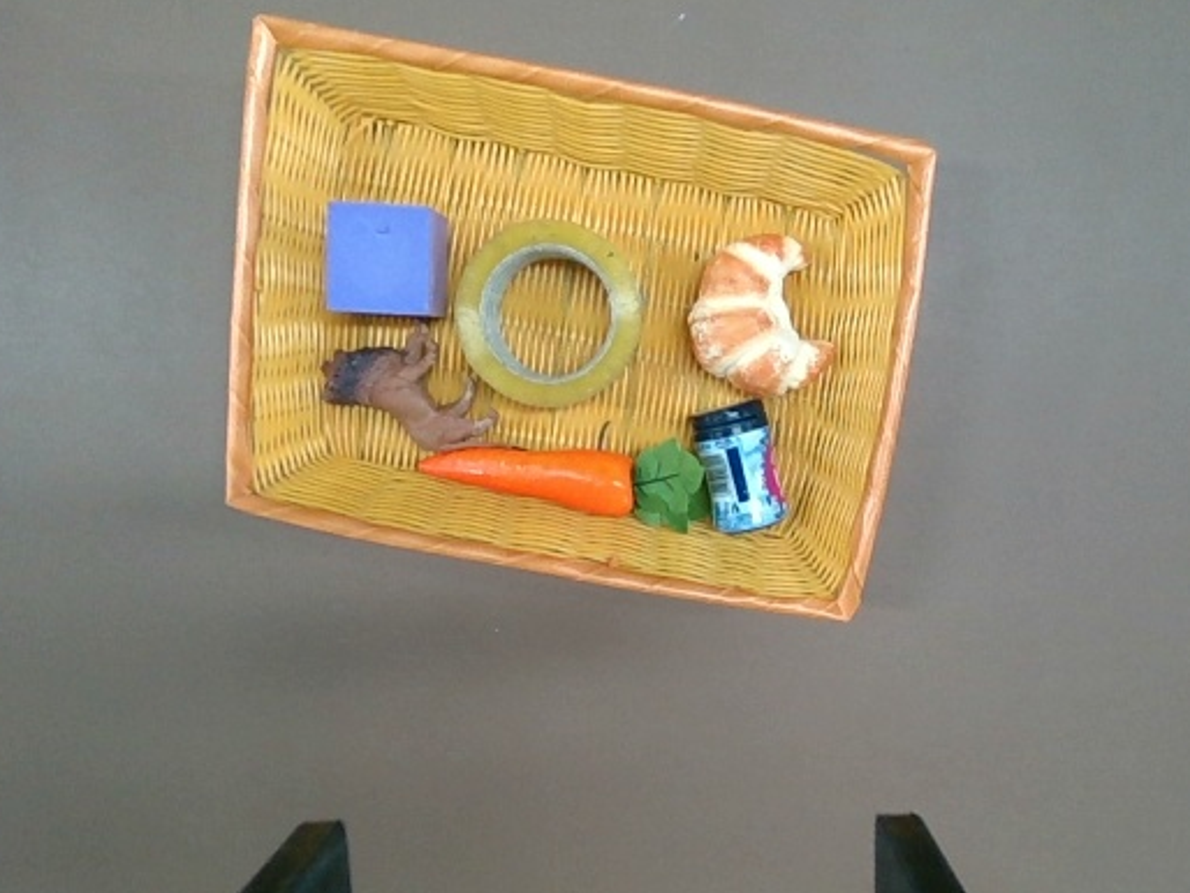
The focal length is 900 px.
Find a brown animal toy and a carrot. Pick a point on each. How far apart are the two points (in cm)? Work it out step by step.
Brown animal toy: pixel (369, 375), depth ≈ 56.7 cm
Carrot: pixel (589, 480), depth ≈ 57.3 cm
Gap in the image plane ≈ 15.4 cm
Depth gap = 57.3 − 56.7 = 0.6 cm
Distance = √(gap in the image plane² + depth gap²) = √(15.4² + 0.6²) = 15.4 cm
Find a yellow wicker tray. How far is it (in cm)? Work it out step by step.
Position in the image: (353, 119)
Edge pixels: (236, 263), (906, 386)
Size in the image = √((906 − 236)² + (386 − 263)²) = 681 px
Physical size ≈ 39.9 cm
Distance = focal length × physical size ÷ size in the image = 900 × 39.9 ÷ 681 = 52.7 cm
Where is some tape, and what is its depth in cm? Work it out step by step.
Position in the image: (533, 241)
Edge pixels: (505, 229), (589, 396)
Size in the image = √((589 − 505)² + (396 − 229)²) = 187 px
Physical size ≈ 11.5 cm
Distance = focal length × physical size ÷ size in the image = 900 × 11.5 ÷ 187 = 55.3 cm
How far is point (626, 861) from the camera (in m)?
0.643
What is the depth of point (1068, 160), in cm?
57.3
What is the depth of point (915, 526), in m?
0.609
